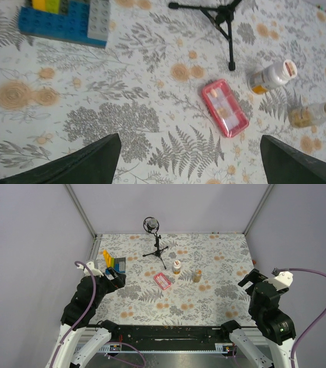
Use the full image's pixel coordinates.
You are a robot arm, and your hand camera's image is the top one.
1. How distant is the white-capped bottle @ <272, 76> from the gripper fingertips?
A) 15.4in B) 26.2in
A)
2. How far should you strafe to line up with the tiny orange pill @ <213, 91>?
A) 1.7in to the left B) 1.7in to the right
B)
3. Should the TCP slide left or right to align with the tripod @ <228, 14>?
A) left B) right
B)
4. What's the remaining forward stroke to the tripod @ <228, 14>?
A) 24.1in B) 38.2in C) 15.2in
C)
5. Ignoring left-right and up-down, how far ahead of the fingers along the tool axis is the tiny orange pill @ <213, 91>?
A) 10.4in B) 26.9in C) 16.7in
A)
